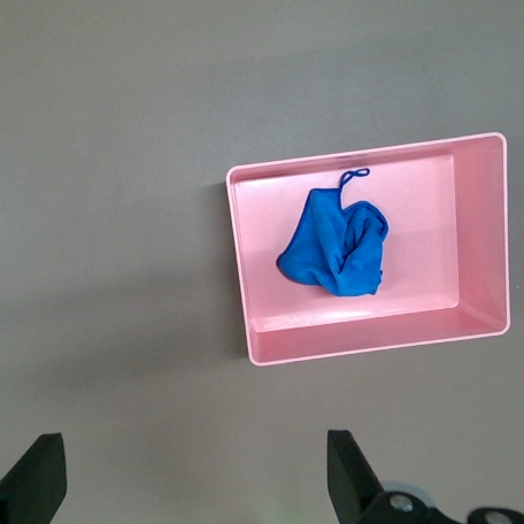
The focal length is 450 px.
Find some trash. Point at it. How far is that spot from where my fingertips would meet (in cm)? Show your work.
Where the fingertips would meet: at (196, 439), depth ≈ 16.4 cm
Trash: at (338, 244), depth ≈ 57.3 cm
Forward = object depth − fingertip depth = 57.3 − 16.4 = 40.9 cm
Right of the fingertips ≈ 15.6 cm
Down from the fingertips ≈ -10.3 cm
Distance = √(forward² + right² + down²) = √(40.9² + 15.6² + (-10.3)²) = 45.0 cm
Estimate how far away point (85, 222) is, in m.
0.615
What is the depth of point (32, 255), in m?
0.623
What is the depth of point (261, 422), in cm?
67.0
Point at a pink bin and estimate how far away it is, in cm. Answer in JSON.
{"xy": [361, 345], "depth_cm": 56.4}
